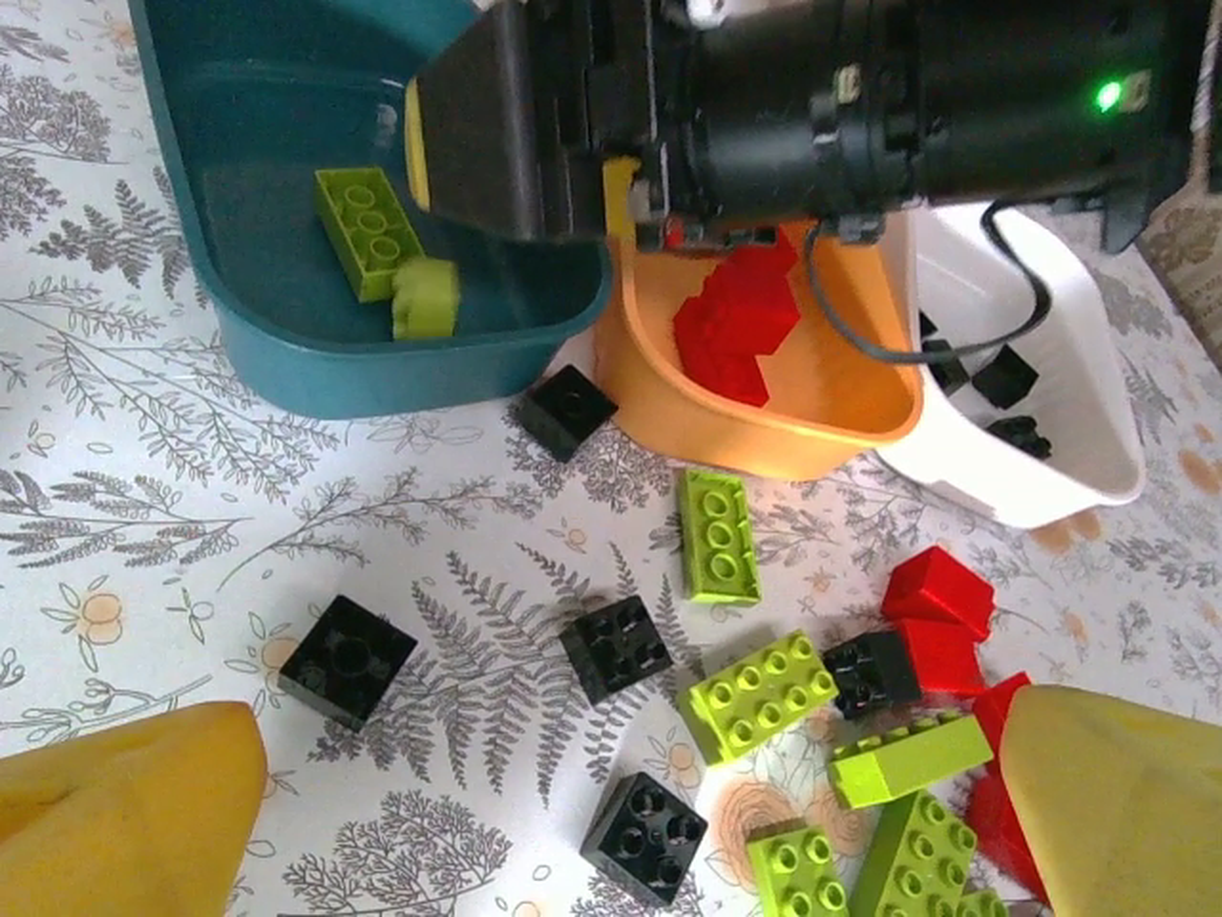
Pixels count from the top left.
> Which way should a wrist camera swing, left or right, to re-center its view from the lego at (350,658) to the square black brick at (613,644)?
Right.
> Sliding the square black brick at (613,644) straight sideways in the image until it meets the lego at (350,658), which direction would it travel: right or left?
Left.
